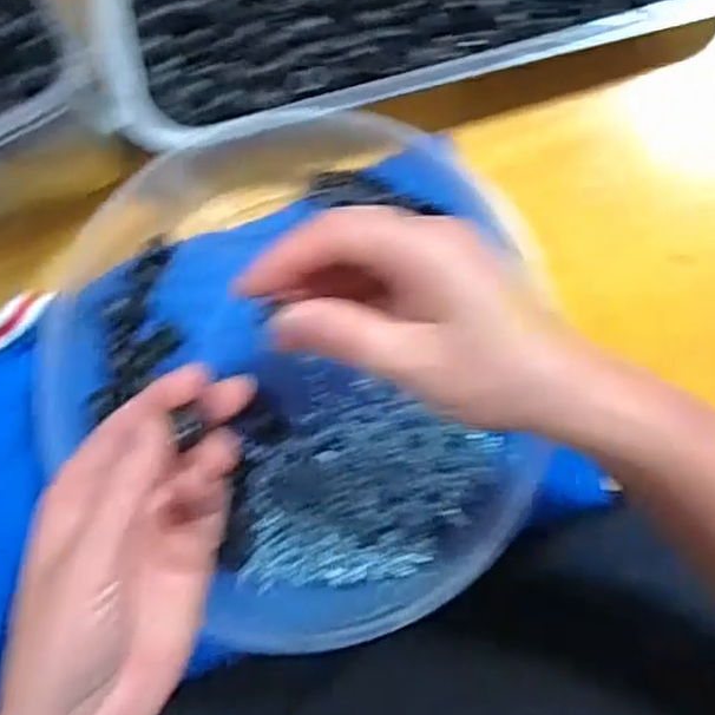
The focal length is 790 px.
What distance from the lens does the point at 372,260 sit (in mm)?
278

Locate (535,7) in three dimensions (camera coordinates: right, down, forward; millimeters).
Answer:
(93, -183, 384)

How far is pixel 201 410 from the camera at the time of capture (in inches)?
12.26

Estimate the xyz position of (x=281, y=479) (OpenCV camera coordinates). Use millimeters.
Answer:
(-36, 52, 396)

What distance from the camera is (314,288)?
32.8cm

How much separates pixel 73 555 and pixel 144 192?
0.17m

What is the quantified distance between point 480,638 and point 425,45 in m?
0.33

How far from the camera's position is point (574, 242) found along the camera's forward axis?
0.42m

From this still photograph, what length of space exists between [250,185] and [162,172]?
4.6 centimetres

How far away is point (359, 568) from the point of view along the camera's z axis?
1.291 feet

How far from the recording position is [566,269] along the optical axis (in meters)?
0.42

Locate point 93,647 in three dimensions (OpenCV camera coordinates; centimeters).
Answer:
(-9.0, 9.4, 30.4)

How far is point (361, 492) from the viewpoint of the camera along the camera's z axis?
0.39 meters

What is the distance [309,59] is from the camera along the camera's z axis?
15.31 inches

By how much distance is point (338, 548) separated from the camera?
395 mm

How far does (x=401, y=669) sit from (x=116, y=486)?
0.777 ft
